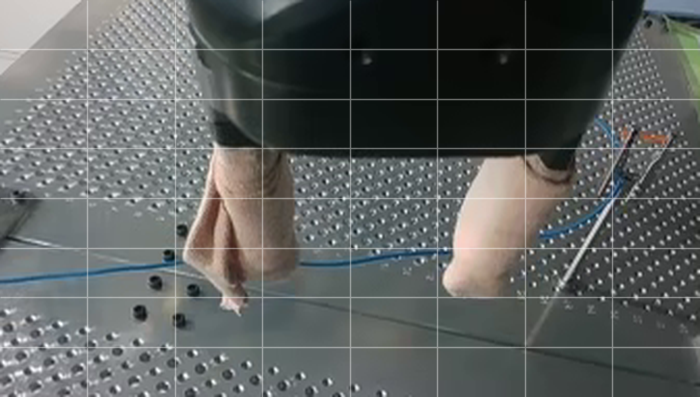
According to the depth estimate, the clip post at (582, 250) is 529 millimeters from the camera.
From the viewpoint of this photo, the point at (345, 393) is 447 millimeters away.
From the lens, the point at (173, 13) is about 821 millimeters away.
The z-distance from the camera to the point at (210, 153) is 625 millimeters.
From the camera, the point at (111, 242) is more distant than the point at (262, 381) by 77 millimeters.
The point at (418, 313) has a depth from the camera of 511 millimeters.
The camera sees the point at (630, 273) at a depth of 579 millimeters.
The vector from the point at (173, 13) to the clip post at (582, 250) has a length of 585 millimeters.
